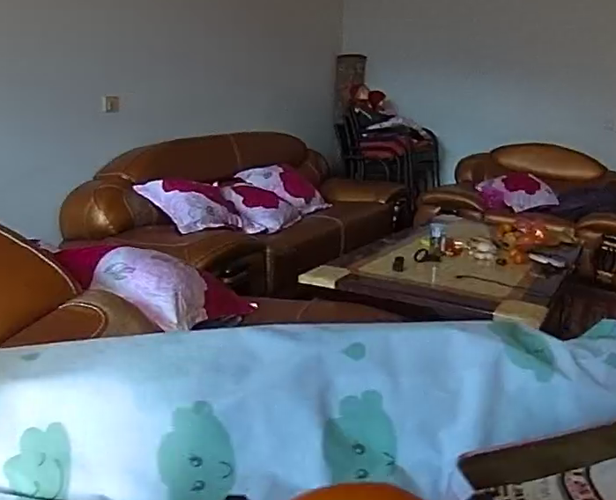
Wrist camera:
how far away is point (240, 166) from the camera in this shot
It's 319.6 cm away.

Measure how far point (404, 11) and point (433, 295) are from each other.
Around 362.4 cm.

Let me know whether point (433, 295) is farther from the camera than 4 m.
no

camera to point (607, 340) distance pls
I'd say 33.0 cm.

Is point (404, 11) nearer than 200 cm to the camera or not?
no

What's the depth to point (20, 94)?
Somewhere near 222.5 cm.

